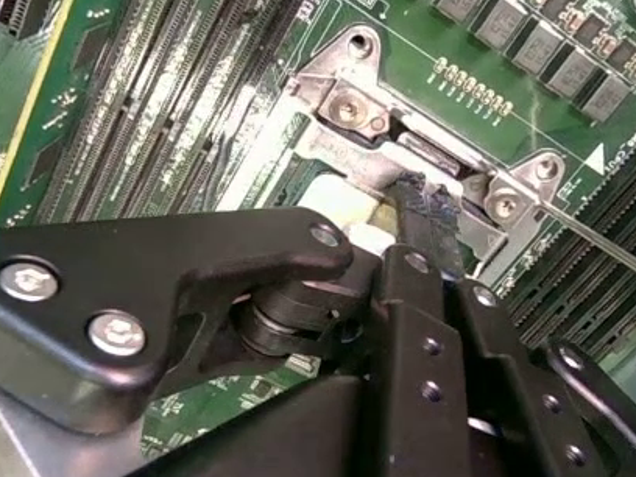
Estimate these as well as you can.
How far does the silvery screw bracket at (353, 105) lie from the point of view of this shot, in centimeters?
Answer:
about 14.3 centimeters
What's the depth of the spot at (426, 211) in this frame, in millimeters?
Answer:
about 148 millimeters
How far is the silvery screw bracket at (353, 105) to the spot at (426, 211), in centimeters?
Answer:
about 3.0 centimeters
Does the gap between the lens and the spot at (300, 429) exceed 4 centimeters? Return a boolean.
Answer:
true
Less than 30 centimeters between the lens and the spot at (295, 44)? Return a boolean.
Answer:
true
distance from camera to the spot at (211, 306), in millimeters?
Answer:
about 95 millimeters
